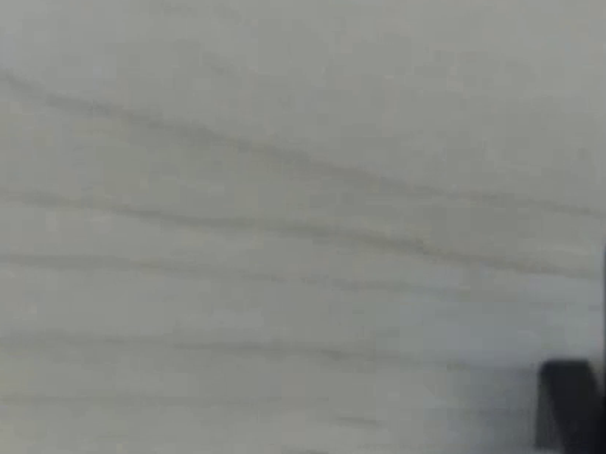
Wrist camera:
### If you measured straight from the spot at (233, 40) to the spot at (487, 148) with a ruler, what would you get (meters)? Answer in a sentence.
From the spot at (233, 40) to the spot at (487, 148) it is 0.039 meters.

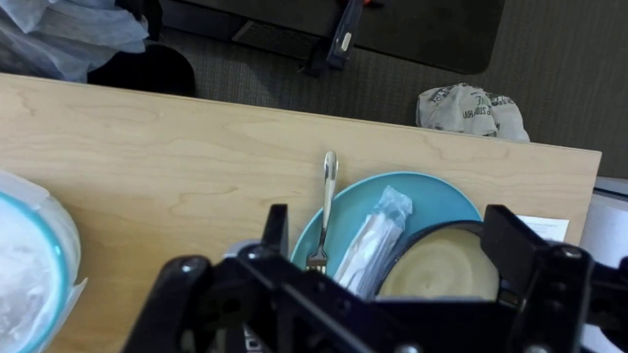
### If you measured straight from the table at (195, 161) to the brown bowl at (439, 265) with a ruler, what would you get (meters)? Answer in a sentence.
From the table at (195, 161) to the brown bowl at (439, 265) it is 0.317 meters.

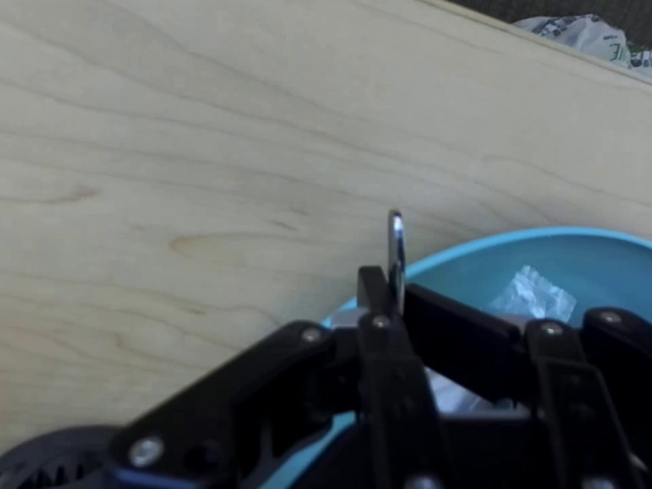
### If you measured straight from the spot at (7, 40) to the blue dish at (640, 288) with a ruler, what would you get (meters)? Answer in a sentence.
From the spot at (7, 40) to the blue dish at (640, 288) it is 0.265 meters.

